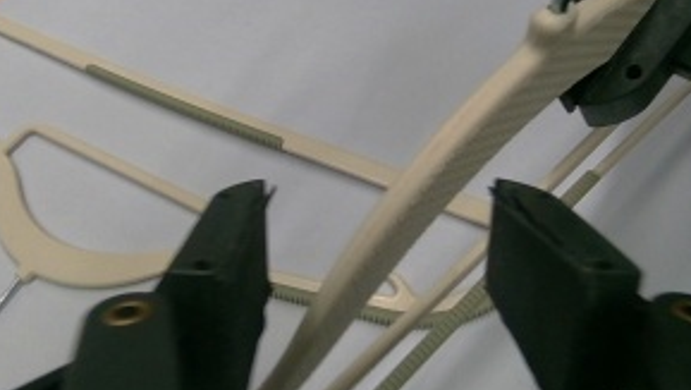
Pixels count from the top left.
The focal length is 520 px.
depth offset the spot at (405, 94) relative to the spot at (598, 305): 0.220 metres
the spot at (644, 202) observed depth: 0.242 metres
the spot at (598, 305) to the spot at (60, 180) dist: 0.280 metres
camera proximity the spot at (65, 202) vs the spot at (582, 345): the spot at (582, 345)
